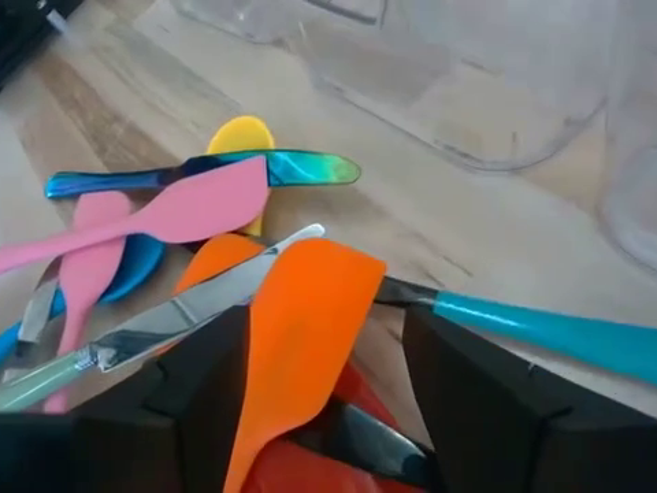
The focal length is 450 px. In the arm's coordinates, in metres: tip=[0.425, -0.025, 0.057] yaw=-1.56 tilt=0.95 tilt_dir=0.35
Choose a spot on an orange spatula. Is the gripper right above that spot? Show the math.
Orange spatula: pixel (307, 329)
Going straight down, the gripper lands at: (393, 383)
Error right in the picture ≈ -0.018 m
Error up in the picture ≈ 0.011 m
Picture right, in the arm's axes = (cos(yaw), sin(yaw)) = (cos(-1.56), sin(-1.56)) = (0.011, -1.000)
Picture up, in the arm's axes = (-sin(yaw), cos(yaw)) = (1.000, 0.011)
Move = error right × picture right + error up × picture up = -0.018 × (0.011, -1.000) + 0.011 × (1.000, 0.011) = (0.011, 0.018) m
Target = tip + move = (0.425, -0.025) + (0.011, 0.018) = (0.436, -0.007) m
Length of the move = √(0.011² + 0.018²) = 0.021 m
Lined up (within 0.02 m)? 0.021 ≥ 0.02, so no
